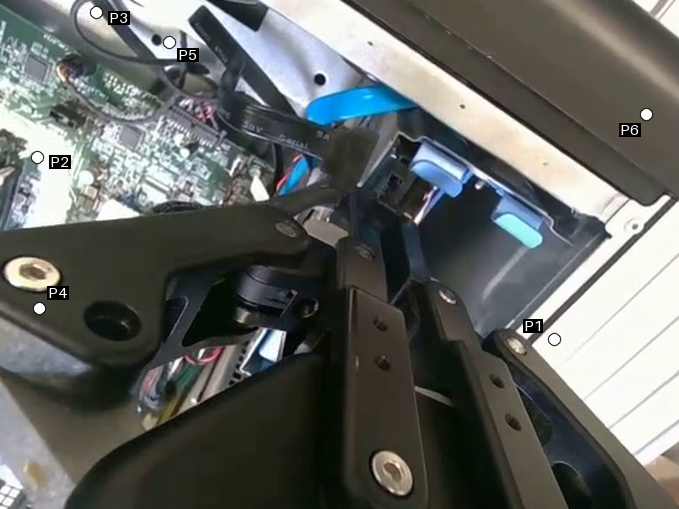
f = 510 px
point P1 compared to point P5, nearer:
point P5
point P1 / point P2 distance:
36.2 cm
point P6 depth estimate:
12.5 cm
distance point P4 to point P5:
25.3 cm
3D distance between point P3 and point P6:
27.7 cm
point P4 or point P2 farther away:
point P2
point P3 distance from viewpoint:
27.7 cm
